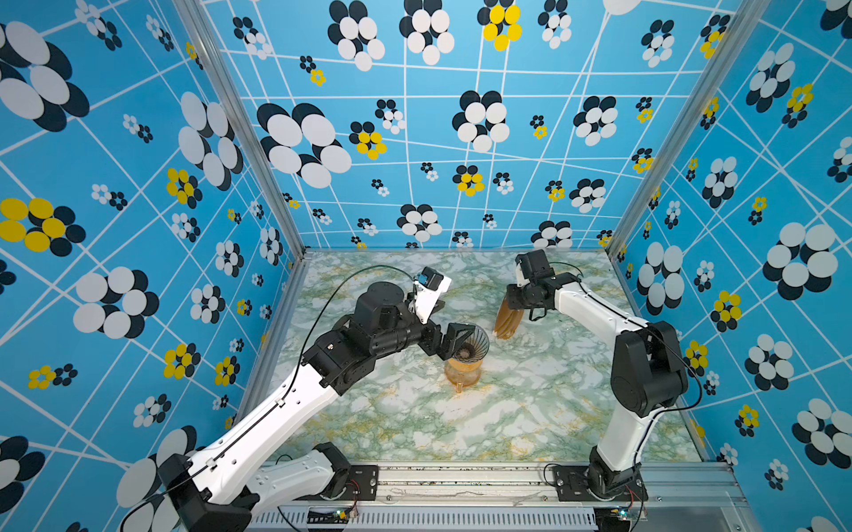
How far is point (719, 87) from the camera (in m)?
0.796
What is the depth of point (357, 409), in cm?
86.4
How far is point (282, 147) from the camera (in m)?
0.959
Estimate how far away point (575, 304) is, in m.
0.626
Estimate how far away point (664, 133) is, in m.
0.920
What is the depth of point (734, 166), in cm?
75.9
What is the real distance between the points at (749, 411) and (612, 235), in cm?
67.1
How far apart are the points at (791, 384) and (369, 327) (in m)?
0.828
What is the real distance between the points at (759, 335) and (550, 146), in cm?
67.3
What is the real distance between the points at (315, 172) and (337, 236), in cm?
27.1
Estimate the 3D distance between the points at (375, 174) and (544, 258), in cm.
58.9
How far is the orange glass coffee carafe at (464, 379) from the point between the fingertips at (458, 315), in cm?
32.5
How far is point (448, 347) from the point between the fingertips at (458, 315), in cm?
10.4
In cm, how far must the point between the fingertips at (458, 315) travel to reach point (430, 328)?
10.7
